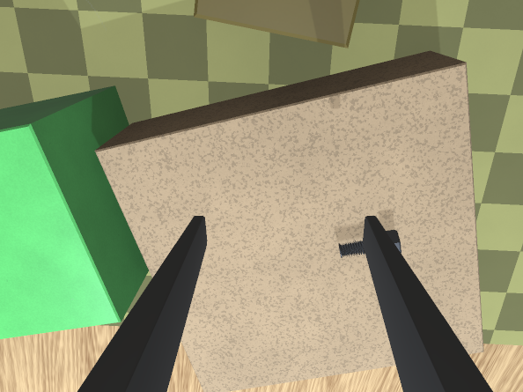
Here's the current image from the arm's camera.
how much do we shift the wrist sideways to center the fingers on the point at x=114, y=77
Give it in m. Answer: Best guess: 0.099 meters left.
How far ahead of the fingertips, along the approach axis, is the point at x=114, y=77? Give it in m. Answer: Around 0.096 meters forward.
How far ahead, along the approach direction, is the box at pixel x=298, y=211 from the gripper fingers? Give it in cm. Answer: Approx. 4.2 centimeters.
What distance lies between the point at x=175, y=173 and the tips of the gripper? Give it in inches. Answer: approx 2.7 inches
